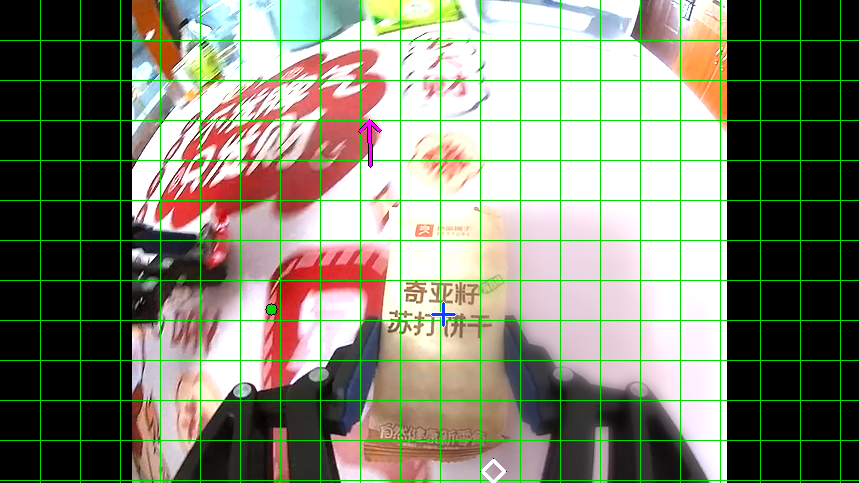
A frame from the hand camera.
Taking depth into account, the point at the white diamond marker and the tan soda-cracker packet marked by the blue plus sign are 8.5 centimetres apart.
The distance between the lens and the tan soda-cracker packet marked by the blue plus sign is 11.0 centimetres.
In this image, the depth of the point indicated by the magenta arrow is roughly 20.8 centimetres.
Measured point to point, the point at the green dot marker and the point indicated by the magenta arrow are 16.3 centimetres apart.
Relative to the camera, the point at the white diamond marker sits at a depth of 9.2 centimetres.
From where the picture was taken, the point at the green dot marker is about 14.2 centimetres away.
